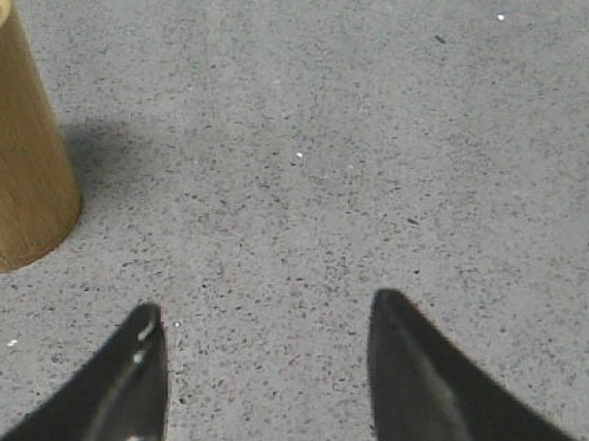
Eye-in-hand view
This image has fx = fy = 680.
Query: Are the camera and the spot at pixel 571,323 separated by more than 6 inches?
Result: Yes.
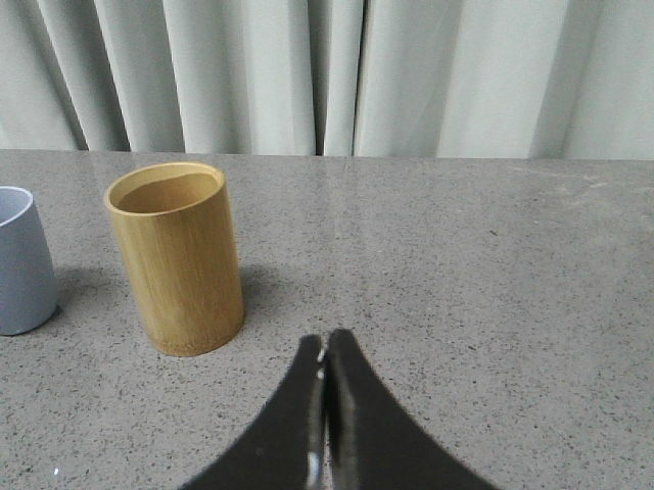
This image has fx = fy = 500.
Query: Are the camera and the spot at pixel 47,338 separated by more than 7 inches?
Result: Yes.
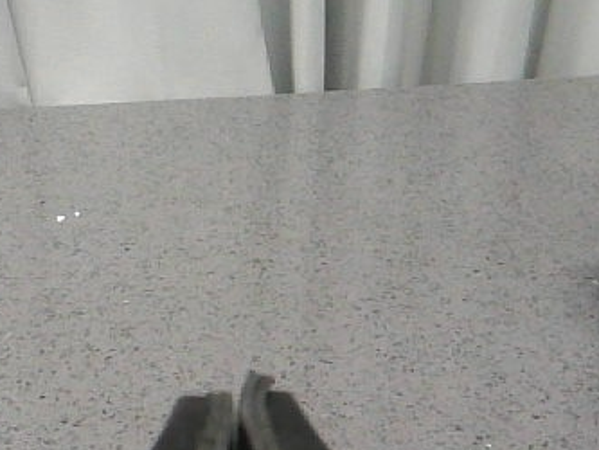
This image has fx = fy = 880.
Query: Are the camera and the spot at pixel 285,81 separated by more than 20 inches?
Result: Yes.
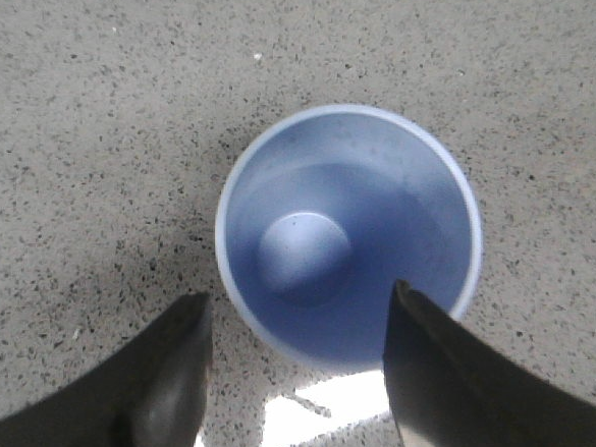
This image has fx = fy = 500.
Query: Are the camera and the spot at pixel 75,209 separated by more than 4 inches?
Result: Yes.
